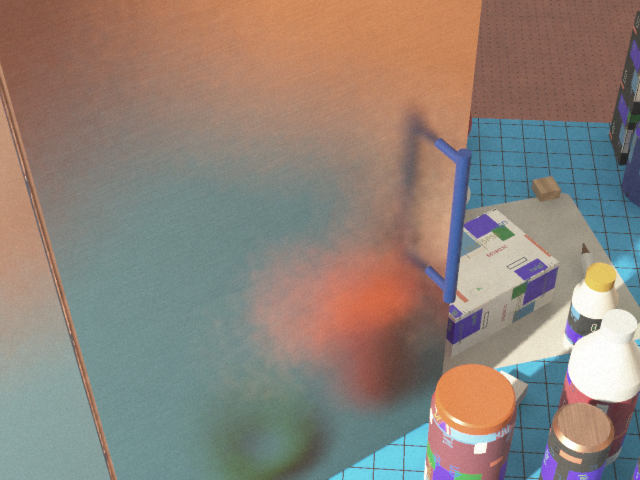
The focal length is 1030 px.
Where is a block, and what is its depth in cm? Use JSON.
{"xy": [546, 188], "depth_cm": 129.5}
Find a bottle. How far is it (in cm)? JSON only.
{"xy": [607, 373], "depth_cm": 92.8}
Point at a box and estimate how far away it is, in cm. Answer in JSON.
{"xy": [496, 280], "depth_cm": 111.4}
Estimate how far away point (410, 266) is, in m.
0.87
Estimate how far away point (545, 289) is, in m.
1.15
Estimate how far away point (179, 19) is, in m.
0.59
